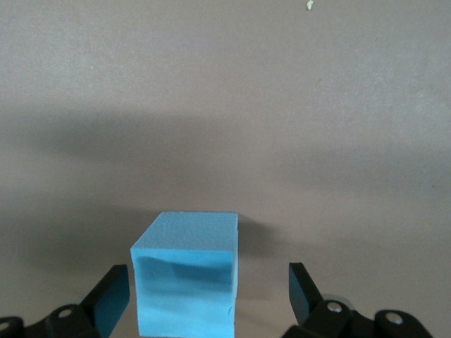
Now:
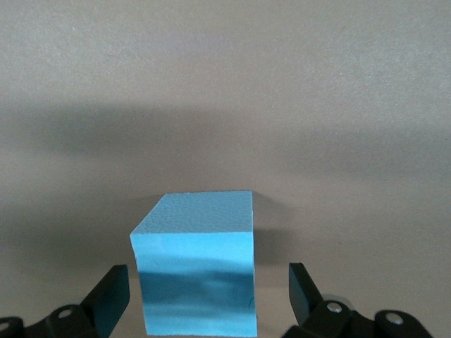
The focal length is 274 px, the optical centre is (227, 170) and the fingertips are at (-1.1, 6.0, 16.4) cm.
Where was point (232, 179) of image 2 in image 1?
[225, 196]
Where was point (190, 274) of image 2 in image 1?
[179, 285]
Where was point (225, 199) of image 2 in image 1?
[213, 220]
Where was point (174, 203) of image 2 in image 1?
[169, 222]
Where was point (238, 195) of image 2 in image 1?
[225, 216]
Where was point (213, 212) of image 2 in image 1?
[202, 231]
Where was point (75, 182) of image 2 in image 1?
[75, 189]
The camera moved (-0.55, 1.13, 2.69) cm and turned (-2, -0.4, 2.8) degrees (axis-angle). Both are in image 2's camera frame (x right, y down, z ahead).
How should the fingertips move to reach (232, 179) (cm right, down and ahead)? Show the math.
Match in image 1: (225, 196)
Lens distortion: small
Corrected for the turn = (225, 196) rotated by (2, 0.4, -2.8) degrees = (228, 186)
Disparity in y = 186 - 179 = 7 px, too small to triangulate
Estimated depth ≈ 18.0 cm
Right of the camera = (x - centre x) * depth / focal length = (232 - 227) * 18.0 / 274 = 0.3 cm
Down from the camera = (y - centre y) * depth / focal length = (179 - 170) * 18.0 / 274 = 0.6 cm
Offset = (right, down, depth) - fingertips = (0.3, 0.6, 18.0) - (-1.1, 6.0, 16.4) = (1.4, -5.4, 1.6) cm
If I closed now, would that point be between the fingertips? no
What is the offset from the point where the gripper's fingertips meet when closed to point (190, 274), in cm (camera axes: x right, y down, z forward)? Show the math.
Match in image 1: (179, 285)
Lens distortion: small
Corrected for the turn = (179, 285) rotated by (2, 0.4, -2.8) degrees = (187, 276)
Disparity in x = 187 - 190 = -3 px, too small to triangulate
Estimated depth ≈ 13.0 cm
Right of the camera = (x - centre x) * depth / focal length = (190 - 227) * 13.0 / 274 = -1.8 cm
Down from the camera = (y - centre y) * depth / focal length = (274 - 170) * 13.0 / 274 = 4.9 cm
Offset = (right, down, depth) - fingertips = (-1.8, 4.9, 13.0) - (-1.1, 6.0, 16.4) = (-0.7, -1.1, -3.4) cm
If I closed now, would that point be between the fingertips? maybe
